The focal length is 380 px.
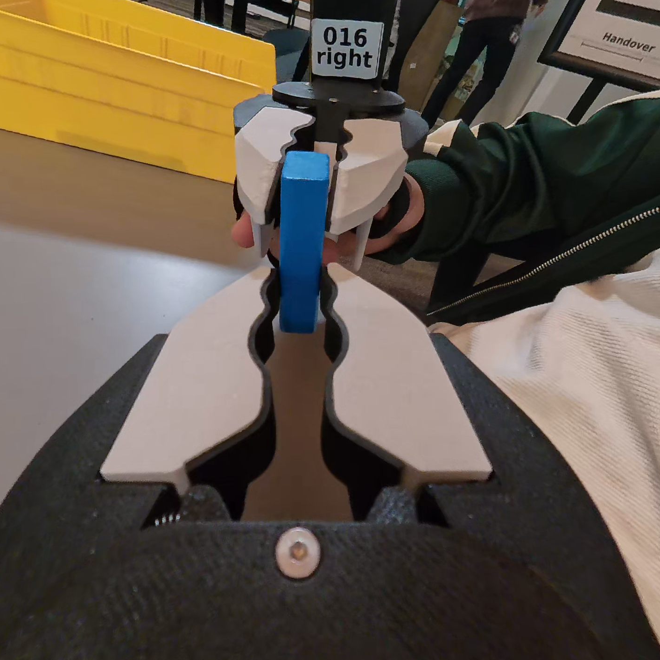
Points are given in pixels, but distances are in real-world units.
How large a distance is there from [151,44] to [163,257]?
35.0 centimetres

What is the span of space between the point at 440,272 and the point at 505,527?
43.2 cm

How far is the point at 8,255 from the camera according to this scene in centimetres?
23.1

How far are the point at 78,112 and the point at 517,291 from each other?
0.439 metres

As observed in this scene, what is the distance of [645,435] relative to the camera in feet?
0.671

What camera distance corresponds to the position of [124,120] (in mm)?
320

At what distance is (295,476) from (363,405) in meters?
0.138

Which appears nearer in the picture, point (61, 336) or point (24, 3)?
point (61, 336)

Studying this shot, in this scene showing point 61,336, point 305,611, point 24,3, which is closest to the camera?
point 305,611

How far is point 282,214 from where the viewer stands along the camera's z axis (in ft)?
0.374

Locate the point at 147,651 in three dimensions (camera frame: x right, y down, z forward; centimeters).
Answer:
(-2.1, 3.5, 4.4)

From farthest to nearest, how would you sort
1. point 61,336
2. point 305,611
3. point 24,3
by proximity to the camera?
point 24,3 → point 61,336 → point 305,611

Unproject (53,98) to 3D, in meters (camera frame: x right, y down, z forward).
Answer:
(-0.246, -0.208, 0.300)

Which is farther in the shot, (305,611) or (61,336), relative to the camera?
(61,336)

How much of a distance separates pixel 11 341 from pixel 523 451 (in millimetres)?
244

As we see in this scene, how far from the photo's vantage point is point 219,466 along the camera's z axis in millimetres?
68

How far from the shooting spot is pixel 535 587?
0.052 metres

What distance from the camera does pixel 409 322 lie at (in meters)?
0.100

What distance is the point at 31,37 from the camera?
10.31 inches

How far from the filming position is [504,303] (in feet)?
1.243

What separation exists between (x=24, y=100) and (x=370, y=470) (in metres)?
0.431

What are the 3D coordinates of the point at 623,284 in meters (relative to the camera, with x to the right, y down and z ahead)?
(0.211, -0.036, 0.285)
